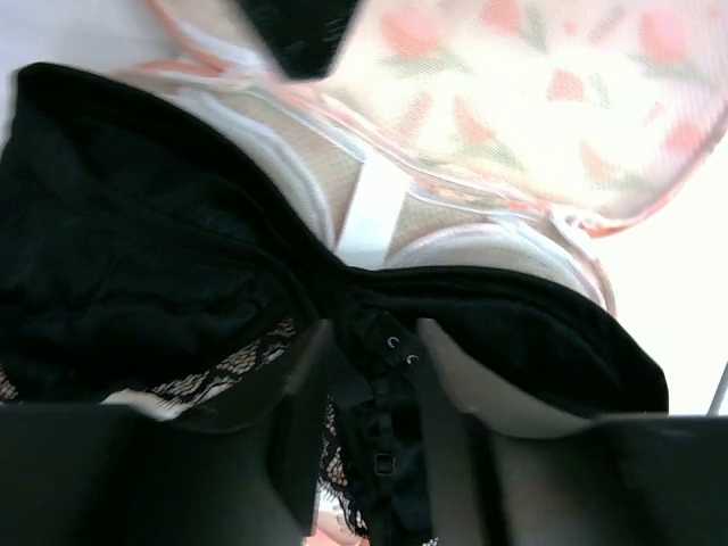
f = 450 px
Guess how far the point at x=539, y=101 is from the lens. Round it. Reply in plain English.
22 cm from the camera.

Which is the more distant of the point at x=232, y=239 and the point at x=399, y=231? Reply in plain English.
I think the point at x=399, y=231.

camera to the point at x=255, y=389 distance pls
Round it. Reply in plain English.
Around 9 cm.

please estimate depth for the point at x=465, y=284
Round it. Reply in plain English.
I'd estimate 19 cm.

the depth at the point at x=246, y=344? Round it. Reply in plain English.
The camera is 21 cm from the point at x=246, y=344.

What distance is the point at x=552, y=262 from the camera at? Round it. Reply in plain English.
Approximately 22 cm.

